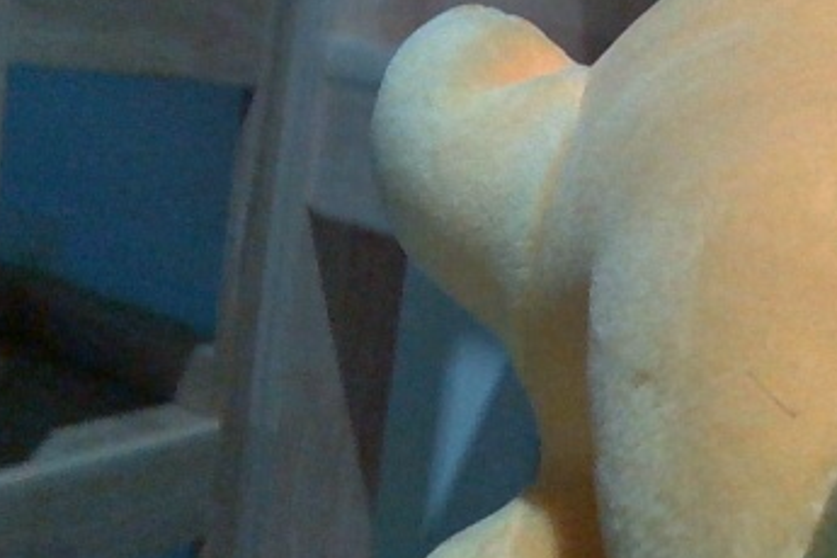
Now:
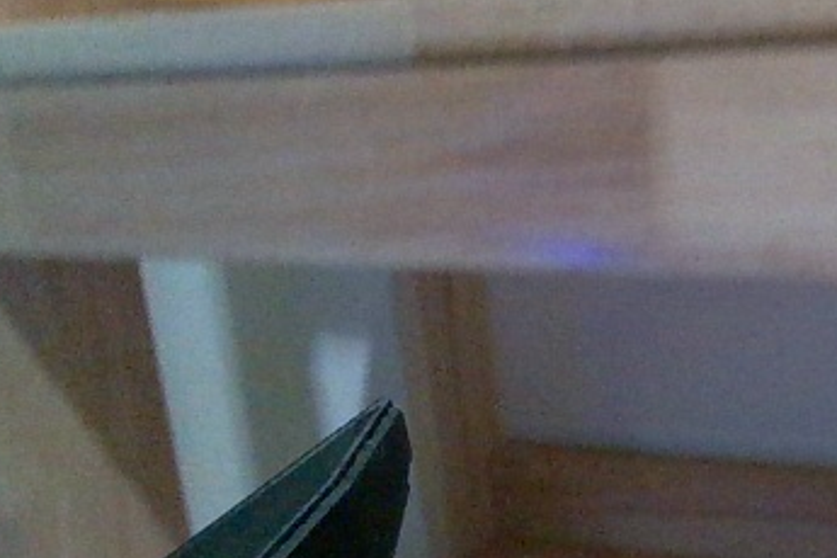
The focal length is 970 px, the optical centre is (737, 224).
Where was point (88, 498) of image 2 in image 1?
[320, 439]
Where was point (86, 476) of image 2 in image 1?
[324, 421]
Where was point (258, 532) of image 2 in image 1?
on the gripper
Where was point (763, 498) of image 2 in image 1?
out of view
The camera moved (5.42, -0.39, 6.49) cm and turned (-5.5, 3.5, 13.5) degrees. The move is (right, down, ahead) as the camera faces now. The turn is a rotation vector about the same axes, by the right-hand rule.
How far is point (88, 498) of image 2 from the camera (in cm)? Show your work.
Same point in image 1: (320, 439)
Lens distortion: too large to triangulate
Estimated depth ≈ 35.3 cm
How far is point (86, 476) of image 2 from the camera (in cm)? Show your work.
Same point in image 1: (324, 421)
Lens distortion: too large to triangulate
Estimated depth ≈ 35.2 cm
